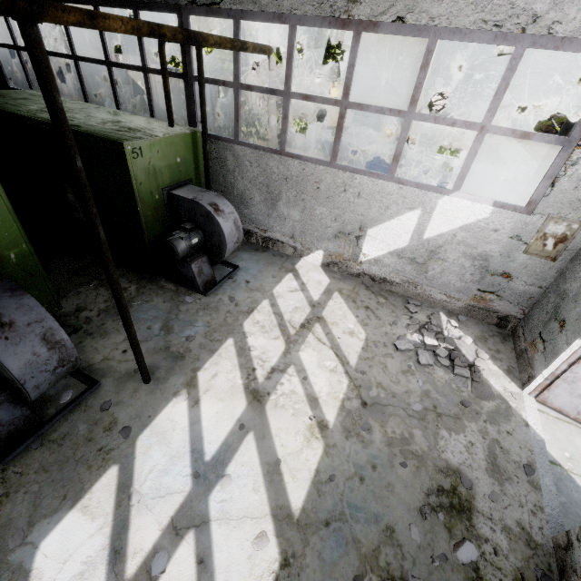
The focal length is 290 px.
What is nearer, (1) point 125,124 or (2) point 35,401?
(2) point 35,401

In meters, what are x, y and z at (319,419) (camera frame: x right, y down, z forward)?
(0.45, 2.06, 4.62)

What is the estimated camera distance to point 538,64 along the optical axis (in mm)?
8516

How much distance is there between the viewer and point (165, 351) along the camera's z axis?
5332 mm

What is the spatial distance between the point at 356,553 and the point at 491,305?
5756 millimetres

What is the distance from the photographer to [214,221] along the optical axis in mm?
6098

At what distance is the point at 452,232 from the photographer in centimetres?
624

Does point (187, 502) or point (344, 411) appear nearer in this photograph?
point (187, 502)

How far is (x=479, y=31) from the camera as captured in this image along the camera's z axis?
15.0 ft

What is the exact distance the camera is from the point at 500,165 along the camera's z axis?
69.2ft

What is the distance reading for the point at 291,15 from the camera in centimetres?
551

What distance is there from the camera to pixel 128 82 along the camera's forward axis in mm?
14539

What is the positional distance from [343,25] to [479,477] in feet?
25.5

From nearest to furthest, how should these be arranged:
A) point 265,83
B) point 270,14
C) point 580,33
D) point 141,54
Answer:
point 580,33 → point 270,14 → point 141,54 → point 265,83

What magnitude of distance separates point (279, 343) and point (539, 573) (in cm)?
455

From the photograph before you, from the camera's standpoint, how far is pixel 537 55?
8.05 metres

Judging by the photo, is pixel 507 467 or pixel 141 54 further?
pixel 141 54

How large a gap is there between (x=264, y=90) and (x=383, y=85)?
5.27 m

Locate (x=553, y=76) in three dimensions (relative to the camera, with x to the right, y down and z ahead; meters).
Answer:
(7.19, -5.85, 7.95)

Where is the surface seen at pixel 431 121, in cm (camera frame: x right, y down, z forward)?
(264, -316, 543)

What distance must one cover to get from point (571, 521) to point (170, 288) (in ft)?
25.8

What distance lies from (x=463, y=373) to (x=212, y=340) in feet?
16.0

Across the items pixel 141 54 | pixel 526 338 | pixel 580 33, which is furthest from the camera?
pixel 141 54
